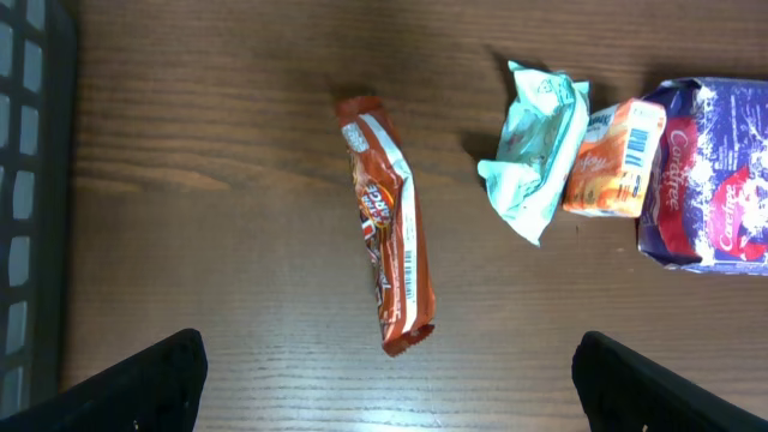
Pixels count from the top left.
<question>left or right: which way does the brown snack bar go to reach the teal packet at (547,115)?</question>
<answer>right</answer>
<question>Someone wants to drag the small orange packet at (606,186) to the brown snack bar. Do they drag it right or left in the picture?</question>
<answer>left</answer>
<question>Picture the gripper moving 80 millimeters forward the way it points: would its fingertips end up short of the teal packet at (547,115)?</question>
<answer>yes</answer>
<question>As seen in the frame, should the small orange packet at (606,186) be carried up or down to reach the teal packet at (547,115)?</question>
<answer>up</answer>
